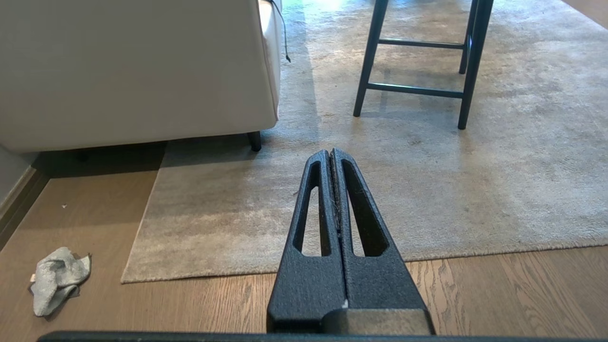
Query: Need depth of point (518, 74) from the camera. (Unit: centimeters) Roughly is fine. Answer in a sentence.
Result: Point (518, 74) sits 125 centimeters from the camera.
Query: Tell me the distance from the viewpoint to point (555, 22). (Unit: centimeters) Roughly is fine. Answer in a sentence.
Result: The distance from the camera to point (555, 22) is 150 centimeters.
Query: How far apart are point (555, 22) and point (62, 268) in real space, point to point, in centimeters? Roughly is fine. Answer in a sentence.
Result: distance from point (555, 22) to point (62, 268) is roughly 223 centimeters
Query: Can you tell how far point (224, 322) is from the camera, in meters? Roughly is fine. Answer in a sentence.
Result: The camera is separated from point (224, 322) by 0.72 meters.
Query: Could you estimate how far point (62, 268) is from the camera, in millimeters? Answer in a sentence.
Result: Point (62, 268) is at a depth of 796 millimeters.
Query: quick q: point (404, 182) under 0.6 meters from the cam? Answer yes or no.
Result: no
